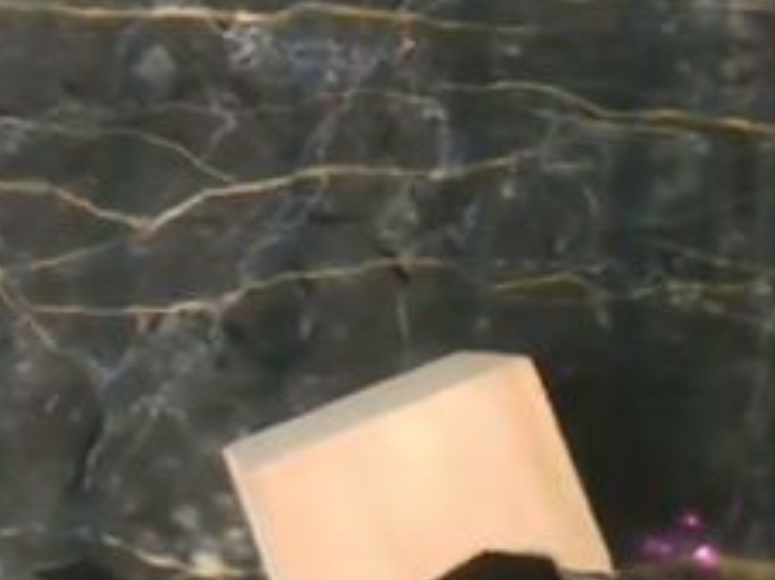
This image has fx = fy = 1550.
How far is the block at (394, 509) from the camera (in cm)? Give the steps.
Physical size ≈ 6.1 cm
Edge pixels: (260, 557), (564, 449)
Size in the image = √((564 − 260)² + (557 − 449)²) = 323 px
Depth = focal length × physical size / size in the image = 1550 × 6.1 / 323 = 29.3 cm
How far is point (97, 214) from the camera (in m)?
0.35
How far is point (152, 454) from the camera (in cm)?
34.4
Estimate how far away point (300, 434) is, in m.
0.32
